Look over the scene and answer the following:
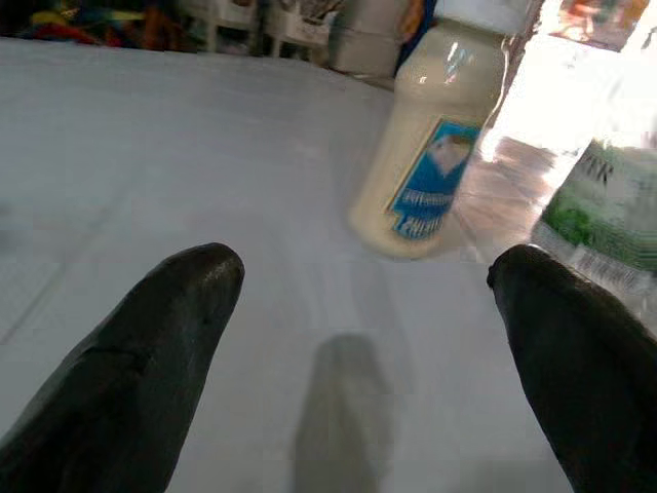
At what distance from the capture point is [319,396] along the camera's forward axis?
0.461ft

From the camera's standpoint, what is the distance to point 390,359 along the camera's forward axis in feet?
0.532

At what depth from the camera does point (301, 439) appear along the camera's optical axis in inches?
4.96

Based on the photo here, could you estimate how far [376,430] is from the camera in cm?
13.4

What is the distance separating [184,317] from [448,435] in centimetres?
10.4

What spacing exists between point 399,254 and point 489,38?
0.113 metres

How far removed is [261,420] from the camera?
128mm

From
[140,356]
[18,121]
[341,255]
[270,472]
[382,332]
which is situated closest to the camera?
[140,356]

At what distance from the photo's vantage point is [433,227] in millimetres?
234

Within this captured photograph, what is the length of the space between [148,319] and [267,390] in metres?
0.080

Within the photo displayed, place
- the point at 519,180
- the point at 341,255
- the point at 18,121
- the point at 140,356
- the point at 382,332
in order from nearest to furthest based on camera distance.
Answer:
the point at 140,356, the point at 382,332, the point at 341,255, the point at 18,121, the point at 519,180

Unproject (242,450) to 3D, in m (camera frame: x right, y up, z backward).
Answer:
(-0.024, -0.060, -0.118)

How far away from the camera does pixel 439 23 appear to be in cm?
18.0

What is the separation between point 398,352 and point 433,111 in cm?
11.0

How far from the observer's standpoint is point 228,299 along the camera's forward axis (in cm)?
9.7

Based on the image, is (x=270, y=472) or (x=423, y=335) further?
(x=423, y=335)

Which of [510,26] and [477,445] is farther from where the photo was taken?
[510,26]

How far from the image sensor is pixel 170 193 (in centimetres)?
23.6

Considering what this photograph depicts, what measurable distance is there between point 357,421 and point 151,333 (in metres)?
0.092

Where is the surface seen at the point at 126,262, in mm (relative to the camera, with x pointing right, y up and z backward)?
(-87, -9, -178)

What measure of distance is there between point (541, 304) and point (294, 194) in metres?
0.203

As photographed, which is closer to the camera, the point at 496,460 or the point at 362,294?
the point at 496,460

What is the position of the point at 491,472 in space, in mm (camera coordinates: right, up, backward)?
(50, -71, -126)
